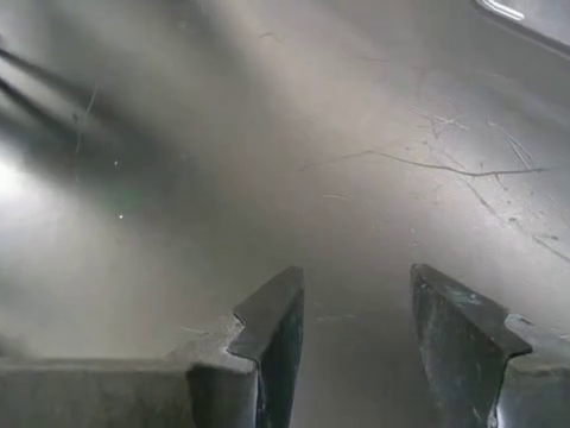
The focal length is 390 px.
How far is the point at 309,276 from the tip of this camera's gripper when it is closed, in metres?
0.092

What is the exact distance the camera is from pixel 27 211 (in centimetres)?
30.9

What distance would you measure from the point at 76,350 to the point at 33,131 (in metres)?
0.192

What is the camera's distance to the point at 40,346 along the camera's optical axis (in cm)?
26.4

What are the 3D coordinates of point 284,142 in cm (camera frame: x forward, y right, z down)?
(22.9, 0.0, -4.2)

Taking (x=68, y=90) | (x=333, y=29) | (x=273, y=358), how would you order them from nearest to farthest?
(x=273, y=358) < (x=333, y=29) < (x=68, y=90)

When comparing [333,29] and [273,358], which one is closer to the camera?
[273,358]

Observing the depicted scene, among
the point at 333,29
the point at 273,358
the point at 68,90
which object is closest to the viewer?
the point at 273,358

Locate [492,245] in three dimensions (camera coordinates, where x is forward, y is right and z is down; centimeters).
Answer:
(16.6, 9.3, 1.4)

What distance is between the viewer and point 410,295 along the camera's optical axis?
0.575 ft

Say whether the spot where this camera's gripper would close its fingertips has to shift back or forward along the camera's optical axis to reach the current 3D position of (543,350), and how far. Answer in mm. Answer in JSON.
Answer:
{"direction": "back", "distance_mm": 51}

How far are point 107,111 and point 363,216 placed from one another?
0.221 metres

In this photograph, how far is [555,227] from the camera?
0.157 meters

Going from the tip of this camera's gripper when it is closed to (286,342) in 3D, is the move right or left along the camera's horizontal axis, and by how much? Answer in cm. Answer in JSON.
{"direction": "left", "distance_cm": 1.8}

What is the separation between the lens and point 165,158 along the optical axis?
10.42 inches

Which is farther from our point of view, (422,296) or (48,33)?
(48,33)

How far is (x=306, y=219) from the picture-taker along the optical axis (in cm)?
20.8

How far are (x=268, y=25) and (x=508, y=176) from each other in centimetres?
18.2

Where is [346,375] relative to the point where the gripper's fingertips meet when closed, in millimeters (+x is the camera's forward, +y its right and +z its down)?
(69, 10, 56)

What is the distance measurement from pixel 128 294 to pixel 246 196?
9.6 cm

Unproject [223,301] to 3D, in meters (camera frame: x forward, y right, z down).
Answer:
(0.216, -0.033, 0.048)

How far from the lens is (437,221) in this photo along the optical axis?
0.179m

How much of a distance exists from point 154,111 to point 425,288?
0.815 feet

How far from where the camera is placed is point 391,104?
0.207m

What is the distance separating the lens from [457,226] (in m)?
0.175

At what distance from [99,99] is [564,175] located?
0.316 meters

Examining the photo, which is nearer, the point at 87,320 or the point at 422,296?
the point at 422,296
